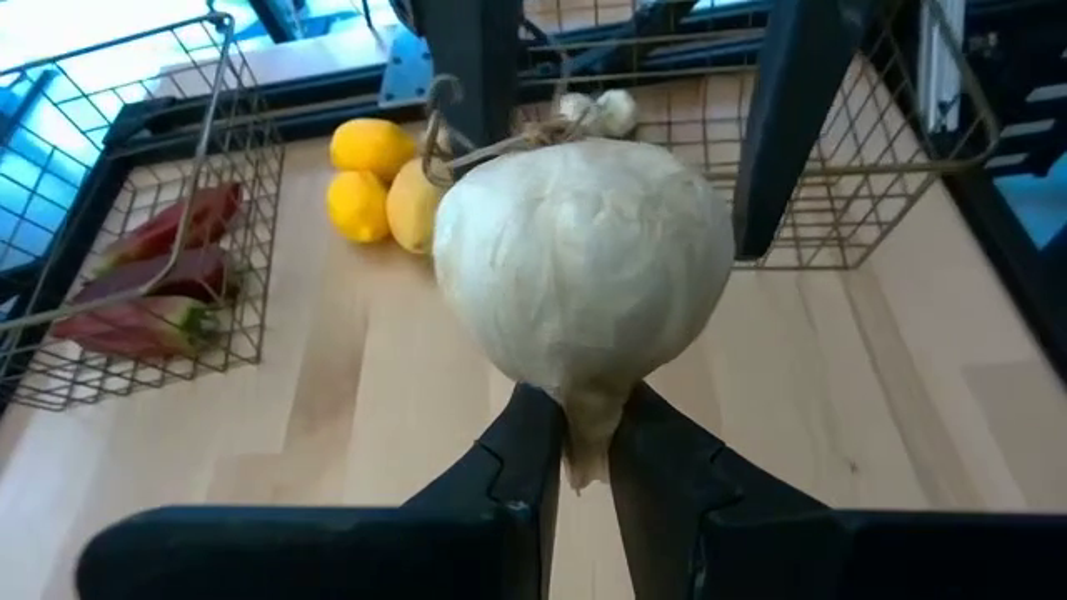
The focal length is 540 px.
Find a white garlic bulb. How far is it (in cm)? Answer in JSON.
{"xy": [581, 267], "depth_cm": 7.6}
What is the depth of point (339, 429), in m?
0.354
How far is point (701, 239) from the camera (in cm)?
8.1
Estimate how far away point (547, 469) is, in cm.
6.7
